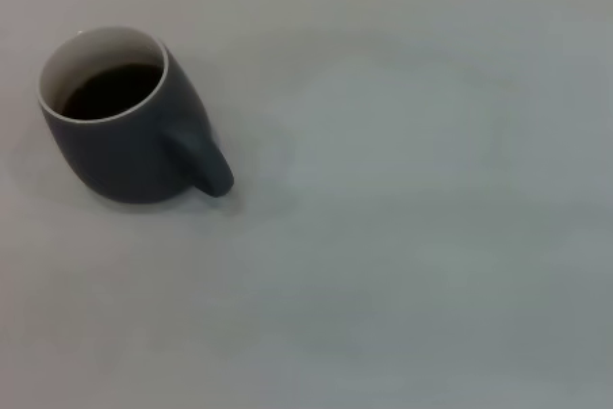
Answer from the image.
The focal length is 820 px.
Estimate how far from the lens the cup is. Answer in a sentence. Judging by eye, the cup is 505 millimeters from the camera.
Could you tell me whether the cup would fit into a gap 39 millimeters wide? No
